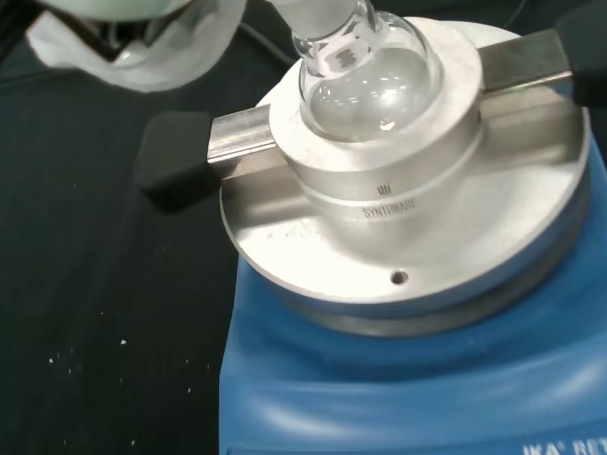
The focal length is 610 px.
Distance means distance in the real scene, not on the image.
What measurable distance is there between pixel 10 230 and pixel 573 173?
0.37 meters

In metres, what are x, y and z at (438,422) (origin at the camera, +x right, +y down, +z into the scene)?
(0.048, 0.070, 0.219)

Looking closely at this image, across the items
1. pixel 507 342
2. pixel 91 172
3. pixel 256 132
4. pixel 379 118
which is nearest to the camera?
pixel 379 118

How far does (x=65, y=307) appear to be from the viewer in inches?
14.61

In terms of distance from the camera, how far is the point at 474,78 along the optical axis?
20.5 cm

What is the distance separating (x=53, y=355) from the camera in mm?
352

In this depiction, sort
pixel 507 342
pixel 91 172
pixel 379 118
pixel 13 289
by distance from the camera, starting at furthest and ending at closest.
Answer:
pixel 91 172
pixel 13 289
pixel 507 342
pixel 379 118

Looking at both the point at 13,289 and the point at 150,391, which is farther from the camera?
the point at 13,289

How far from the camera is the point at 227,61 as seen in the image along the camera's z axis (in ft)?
1.54

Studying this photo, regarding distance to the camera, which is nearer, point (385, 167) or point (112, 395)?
point (385, 167)

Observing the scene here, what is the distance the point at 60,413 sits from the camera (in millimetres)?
326

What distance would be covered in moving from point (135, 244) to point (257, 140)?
0.551 feet

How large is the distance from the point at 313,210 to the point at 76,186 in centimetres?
25.1

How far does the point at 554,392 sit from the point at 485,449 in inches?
1.22

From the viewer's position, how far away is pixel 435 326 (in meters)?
0.23

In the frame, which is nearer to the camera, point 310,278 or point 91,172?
point 310,278

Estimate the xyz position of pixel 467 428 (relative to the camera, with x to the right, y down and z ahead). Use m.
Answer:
(0.057, 0.071, 0.215)

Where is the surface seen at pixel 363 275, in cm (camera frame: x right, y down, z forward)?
(2.2, 1.8, 22.8)

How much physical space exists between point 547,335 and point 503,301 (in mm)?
19

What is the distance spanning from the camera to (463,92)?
20.4cm

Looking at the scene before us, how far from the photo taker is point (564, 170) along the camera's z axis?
216mm

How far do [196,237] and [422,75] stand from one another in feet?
0.68

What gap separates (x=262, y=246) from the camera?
0.819ft
